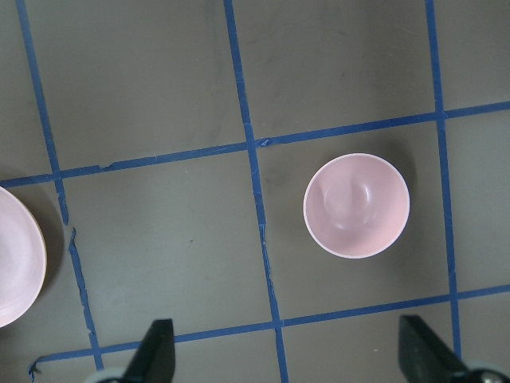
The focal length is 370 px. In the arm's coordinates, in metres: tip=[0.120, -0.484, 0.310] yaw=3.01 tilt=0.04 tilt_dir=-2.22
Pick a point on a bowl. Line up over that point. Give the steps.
Bowl: at (357, 205)
Spot straight below the gripper: (264, 220)
Error right in the image ≈ 0.117 m
Error up in the image ≈ 0.017 m
Image right, in the arm's axes = (cos(yaw), sin(yaw)) = (cos(3.01), sin(3.01)) = (-0.991, 0.131)
Image up, in the arm's axes = (-sin(yaw), cos(yaw)) = (-0.131, -0.991)
Move = error right × image right + error up × image up = 0.117 × (-0.991, 0.131) + 0.017 × (-0.131, -0.991) = (-0.118, -0.002) m
Target = tip + move = (0.120, -0.484) + (-0.118, -0.002) = (0.002, -0.486) m
Distance to move = √((-0.118)² + (-0.002)²) = 0.118 m
Lined up already (within 0.02 m)? 0.118 ≥ 0.02, so no
